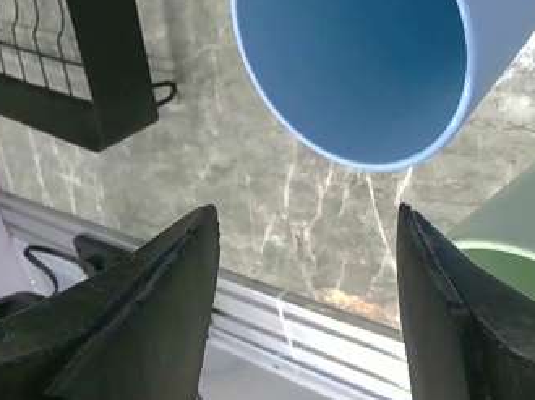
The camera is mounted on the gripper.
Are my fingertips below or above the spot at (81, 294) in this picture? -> above
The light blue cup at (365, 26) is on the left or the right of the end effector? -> right
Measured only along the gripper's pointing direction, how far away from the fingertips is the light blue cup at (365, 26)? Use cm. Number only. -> 11.3
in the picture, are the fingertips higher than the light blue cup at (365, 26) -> no
